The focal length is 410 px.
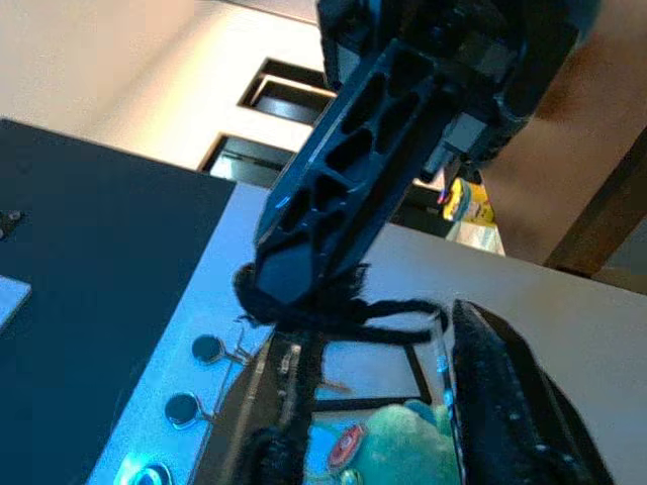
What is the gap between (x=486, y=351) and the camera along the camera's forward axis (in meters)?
0.088

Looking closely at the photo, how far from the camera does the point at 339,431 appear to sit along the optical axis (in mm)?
255

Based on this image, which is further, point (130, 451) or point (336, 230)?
point (130, 451)

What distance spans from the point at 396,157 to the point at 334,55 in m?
0.038

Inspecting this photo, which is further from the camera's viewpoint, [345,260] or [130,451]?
[130,451]

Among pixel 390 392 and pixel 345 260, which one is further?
pixel 390 392

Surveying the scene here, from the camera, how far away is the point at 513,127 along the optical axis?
0.108 m

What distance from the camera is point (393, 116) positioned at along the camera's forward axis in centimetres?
9.9

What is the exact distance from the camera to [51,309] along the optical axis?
0.950ft

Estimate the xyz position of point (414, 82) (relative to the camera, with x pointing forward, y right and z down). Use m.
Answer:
(0.099, 0.022, -0.038)

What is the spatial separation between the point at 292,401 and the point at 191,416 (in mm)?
208

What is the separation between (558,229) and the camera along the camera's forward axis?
0.451 meters

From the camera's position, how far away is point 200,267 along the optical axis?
32.4 cm

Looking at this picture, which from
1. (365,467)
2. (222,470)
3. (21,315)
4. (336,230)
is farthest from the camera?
(21,315)

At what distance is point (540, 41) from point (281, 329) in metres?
0.093

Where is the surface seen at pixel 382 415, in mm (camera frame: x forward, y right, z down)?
(248, 34, 108)

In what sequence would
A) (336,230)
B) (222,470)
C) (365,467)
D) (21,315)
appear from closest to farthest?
(222,470)
(336,230)
(365,467)
(21,315)

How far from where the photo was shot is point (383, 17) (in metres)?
0.097

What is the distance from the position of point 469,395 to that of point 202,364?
221mm

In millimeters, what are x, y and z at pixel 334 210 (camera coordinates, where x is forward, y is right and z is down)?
(94, 2, -7)

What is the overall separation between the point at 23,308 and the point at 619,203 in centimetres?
53.5

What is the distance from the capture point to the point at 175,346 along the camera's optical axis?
28.0 cm

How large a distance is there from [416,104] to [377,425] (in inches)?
7.97
